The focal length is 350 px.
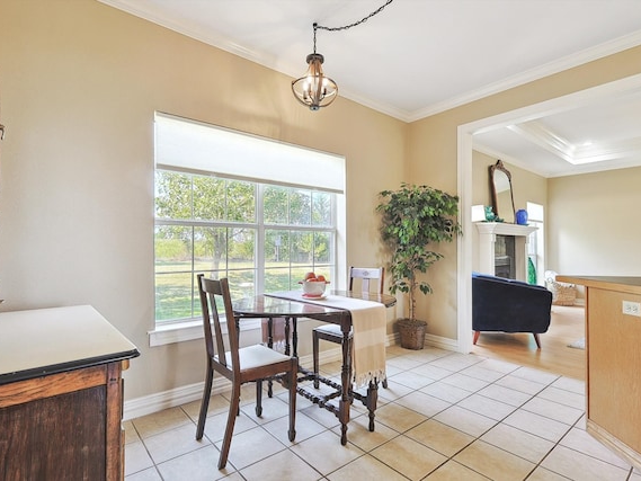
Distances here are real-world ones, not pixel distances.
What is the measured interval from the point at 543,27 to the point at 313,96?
1917mm

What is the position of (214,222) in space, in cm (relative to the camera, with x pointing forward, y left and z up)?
(290, 89, 15)

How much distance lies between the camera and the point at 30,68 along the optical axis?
6.65 ft

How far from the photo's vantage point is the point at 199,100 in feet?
8.89

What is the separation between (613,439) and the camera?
2080 millimetres

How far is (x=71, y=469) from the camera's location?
100 cm

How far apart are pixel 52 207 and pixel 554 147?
6.82 m

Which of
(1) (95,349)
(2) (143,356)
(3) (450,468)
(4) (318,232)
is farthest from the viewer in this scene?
(4) (318,232)

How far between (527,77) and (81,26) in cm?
379

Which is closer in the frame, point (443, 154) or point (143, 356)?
point (143, 356)

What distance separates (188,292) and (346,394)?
1472 mm

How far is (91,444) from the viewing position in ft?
3.36

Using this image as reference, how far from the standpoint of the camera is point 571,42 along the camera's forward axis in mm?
2988

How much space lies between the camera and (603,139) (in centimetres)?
584

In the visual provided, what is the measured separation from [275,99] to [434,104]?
81.2 inches

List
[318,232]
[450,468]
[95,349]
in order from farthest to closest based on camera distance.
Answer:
[318,232], [450,468], [95,349]

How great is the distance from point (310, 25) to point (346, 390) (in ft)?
8.65

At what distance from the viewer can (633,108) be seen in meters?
4.51

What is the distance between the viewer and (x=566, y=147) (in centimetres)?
617

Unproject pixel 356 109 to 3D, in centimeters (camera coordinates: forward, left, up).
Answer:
(395, -40, 147)

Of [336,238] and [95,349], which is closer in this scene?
[95,349]

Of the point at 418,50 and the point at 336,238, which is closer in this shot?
the point at 418,50

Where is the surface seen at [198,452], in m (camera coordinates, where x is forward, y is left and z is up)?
(1.99, 0.70, -1.22)
